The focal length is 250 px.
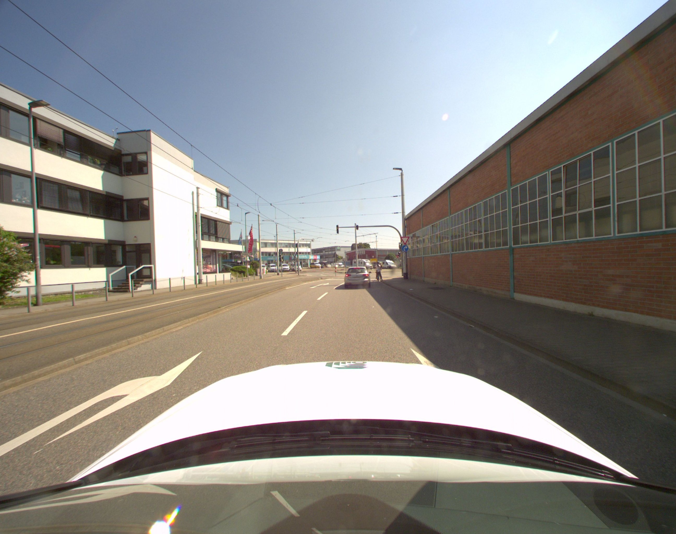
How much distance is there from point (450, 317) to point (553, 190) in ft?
14.5

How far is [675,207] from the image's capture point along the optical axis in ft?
14.4

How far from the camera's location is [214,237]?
29079 mm

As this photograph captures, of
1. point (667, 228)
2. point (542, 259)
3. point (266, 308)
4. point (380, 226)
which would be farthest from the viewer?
point (380, 226)

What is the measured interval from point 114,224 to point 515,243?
82.5ft

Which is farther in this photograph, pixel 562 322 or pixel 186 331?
pixel 186 331

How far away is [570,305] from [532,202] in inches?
122

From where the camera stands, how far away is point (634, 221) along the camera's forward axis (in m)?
4.91

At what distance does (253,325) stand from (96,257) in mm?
20911

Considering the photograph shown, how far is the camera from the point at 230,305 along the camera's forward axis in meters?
9.90

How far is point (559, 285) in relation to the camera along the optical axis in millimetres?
6728

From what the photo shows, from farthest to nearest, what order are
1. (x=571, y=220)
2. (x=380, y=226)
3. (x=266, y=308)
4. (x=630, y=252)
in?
(x=380, y=226) > (x=266, y=308) > (x=571, y=220) > (x=630, y=252)

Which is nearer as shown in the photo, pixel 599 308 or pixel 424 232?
pixel 599 308

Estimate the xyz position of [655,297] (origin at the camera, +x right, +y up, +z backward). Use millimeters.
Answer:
(5753, -573, -4662)

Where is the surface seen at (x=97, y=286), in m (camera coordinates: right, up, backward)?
(-17.04, -1.42, -17.57)

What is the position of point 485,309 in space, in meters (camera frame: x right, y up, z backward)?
(4.24, -1.28, -7.53)

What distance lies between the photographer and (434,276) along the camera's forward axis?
1645cm

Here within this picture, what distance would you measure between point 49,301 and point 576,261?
21200 mm

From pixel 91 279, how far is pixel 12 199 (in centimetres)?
577

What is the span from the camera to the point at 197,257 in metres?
26.1

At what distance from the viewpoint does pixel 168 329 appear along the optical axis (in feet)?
21.0

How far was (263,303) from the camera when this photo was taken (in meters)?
10.8

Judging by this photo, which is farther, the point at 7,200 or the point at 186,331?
the point at 7,200
